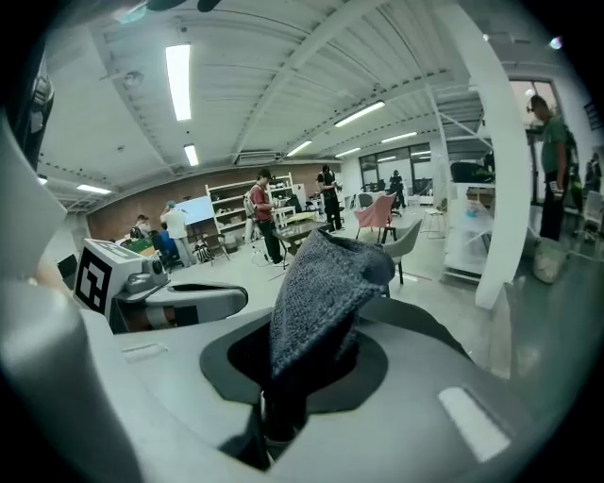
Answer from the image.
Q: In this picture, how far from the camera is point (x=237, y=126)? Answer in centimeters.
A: 253.8 cm
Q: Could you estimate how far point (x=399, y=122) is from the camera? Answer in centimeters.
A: 307.2 cm
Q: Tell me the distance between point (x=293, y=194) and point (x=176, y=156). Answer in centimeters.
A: 399.3 cm
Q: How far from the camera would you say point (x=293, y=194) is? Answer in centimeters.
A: 533.4 cm
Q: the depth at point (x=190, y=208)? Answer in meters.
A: 3.804 m
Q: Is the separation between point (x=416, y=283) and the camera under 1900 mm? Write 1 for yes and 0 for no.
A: 1
